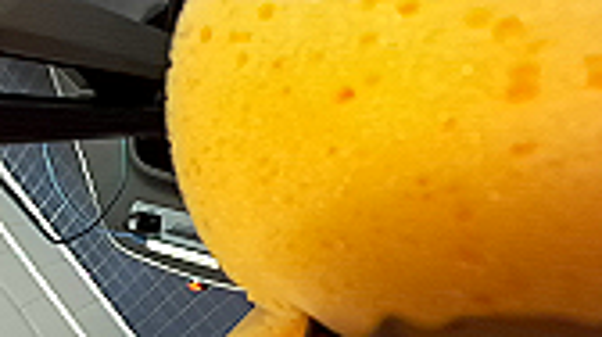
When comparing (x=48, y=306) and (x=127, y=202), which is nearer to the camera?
(x=127, y=202)

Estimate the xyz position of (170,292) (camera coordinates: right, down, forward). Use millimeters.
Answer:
(-353, 350, 903)

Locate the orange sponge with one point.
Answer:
(385, 163)

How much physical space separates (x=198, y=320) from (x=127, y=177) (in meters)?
0.61

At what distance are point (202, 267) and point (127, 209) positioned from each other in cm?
14.3

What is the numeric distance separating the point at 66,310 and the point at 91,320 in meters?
0.07

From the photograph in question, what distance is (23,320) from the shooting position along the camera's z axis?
822mm

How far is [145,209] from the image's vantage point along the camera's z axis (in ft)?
1.47

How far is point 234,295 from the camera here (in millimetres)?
844

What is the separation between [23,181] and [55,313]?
1.356 feet

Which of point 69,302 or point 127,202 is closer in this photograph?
point 127,202

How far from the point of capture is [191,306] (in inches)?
35.09

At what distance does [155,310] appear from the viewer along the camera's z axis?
0.93 m

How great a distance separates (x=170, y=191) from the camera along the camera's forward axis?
435 millimetres

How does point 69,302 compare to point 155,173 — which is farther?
point 69,302

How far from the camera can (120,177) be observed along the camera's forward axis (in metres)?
0.46

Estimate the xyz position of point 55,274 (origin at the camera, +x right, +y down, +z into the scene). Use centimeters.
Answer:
(-70.2, 30.5, 92.1)

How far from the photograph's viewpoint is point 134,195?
0.45m
